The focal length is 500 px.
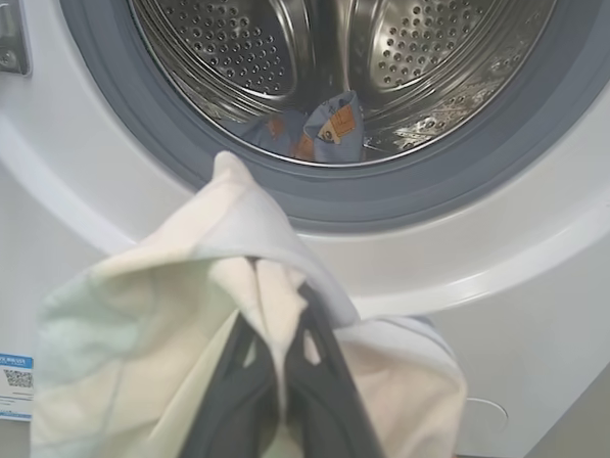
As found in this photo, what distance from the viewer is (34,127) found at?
0.302 meters

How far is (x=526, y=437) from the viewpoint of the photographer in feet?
1.660

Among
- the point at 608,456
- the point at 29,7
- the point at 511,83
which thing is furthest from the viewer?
the point at 608,456

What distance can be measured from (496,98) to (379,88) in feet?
0.865

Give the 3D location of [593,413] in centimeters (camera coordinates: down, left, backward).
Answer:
(22.0, -34.2, -60.1)

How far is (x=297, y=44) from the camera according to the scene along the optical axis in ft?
1.897

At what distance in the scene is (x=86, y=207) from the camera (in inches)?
13.18

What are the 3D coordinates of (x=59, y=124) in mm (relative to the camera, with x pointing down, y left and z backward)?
(-65, 153, -303)

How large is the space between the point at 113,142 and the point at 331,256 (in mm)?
169

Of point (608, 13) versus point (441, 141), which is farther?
point (441, 141)

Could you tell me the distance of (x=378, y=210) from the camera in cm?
34.0

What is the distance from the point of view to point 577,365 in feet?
1.421

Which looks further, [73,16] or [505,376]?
[505,376]

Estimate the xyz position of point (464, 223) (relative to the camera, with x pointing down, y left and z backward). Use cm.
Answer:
(-0.4, -11.1, -35.1)

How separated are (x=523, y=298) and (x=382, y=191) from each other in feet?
0.438

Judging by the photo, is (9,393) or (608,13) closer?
(608,13)

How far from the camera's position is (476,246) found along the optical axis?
36.2 centimetres

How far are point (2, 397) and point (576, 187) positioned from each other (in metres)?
0.494

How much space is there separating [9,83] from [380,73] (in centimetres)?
43.3

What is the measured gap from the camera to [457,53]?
594 millimetres

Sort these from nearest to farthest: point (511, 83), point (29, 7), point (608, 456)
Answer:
point (29, 7)
point (511, 83)
point (608, 456)

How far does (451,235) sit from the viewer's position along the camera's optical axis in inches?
14.07

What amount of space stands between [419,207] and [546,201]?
86mm
